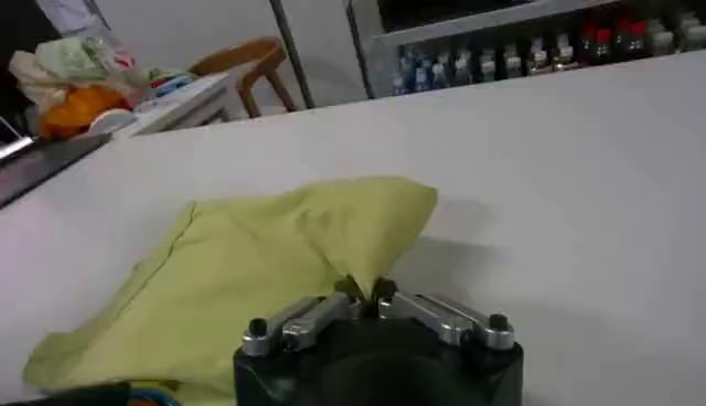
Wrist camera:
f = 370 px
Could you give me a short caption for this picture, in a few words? Robot gripper pinching a yellow-green cloth
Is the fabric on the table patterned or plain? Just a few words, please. Plain, with a visible seam
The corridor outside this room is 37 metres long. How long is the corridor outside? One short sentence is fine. The corridor outside is 37 metres long.
I want to know how far the cloth @ 276,265 is from the spot at pixel 307,114. In meters, please. 0.335 m
What's the depth of the cloth @ 276,265 in this frame? In meters, please. 0.286 m
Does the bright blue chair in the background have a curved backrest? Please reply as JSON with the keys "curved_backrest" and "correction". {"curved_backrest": true, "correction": "The chair is brown, not bright blue."}
